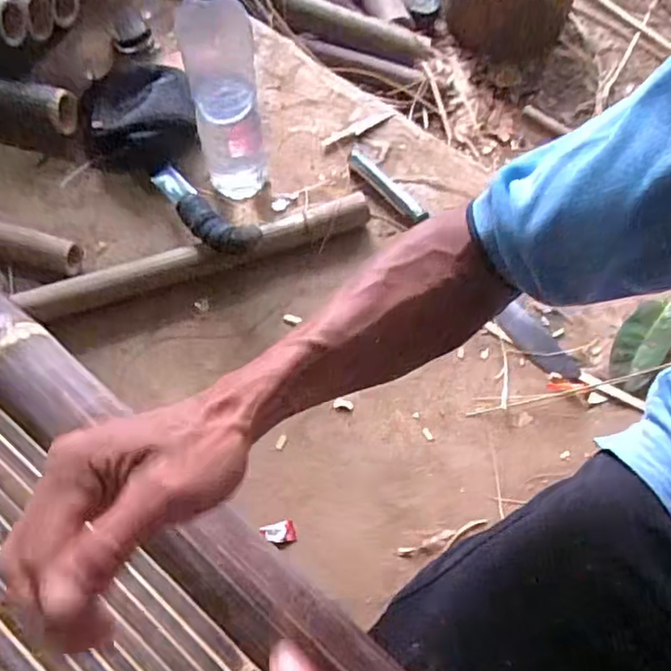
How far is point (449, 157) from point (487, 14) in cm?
55.1

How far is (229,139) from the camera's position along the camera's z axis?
84.0 cm

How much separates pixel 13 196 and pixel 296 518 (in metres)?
0.628

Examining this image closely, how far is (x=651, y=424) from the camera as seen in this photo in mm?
532

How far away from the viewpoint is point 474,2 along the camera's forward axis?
1324 millimetres

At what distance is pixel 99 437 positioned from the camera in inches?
11.07

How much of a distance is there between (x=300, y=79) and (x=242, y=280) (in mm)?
388

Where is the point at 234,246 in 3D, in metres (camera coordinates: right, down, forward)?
(-0.134, -0.114, 0.845)

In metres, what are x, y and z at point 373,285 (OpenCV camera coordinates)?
(0.024, -0.029, 0.382)

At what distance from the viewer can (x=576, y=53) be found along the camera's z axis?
139.6 centimetres

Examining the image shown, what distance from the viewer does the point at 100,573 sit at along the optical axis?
0.243m

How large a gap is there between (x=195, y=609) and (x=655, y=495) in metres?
0.370

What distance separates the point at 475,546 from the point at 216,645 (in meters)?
0.232

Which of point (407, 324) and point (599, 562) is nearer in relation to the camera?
point (407, 324)

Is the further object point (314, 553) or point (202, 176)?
point (202, 176)

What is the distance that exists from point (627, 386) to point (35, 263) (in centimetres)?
82.1

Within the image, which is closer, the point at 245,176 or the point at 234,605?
the point at 234,605

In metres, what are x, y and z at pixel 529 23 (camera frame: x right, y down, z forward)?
(0.414, -0.653, 1.365)

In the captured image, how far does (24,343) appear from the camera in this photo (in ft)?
1.502

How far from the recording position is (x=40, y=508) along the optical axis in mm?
269

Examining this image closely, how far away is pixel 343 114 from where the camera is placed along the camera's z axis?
1.001 m

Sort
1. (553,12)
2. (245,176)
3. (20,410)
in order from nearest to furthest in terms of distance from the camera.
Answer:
(20,410) < (245,176) < (553,12)

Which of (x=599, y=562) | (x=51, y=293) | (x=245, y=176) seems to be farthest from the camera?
(x=245, y=176)
